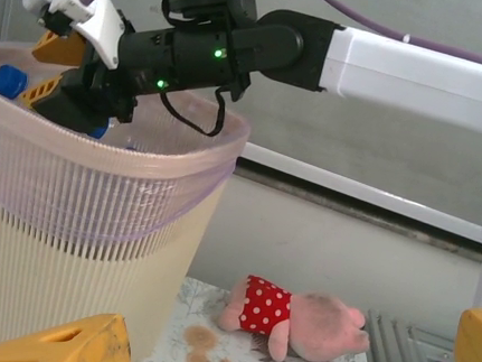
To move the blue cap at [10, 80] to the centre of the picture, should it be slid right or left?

Right

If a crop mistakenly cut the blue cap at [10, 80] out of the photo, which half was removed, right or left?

Left

